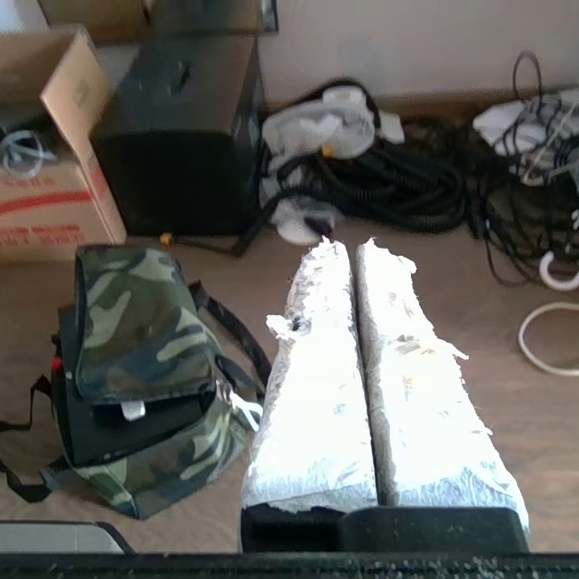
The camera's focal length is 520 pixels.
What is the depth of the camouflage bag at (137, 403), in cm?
72.0
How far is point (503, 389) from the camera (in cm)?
81.1
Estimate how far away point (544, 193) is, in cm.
103.6
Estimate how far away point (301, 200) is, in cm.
107.4
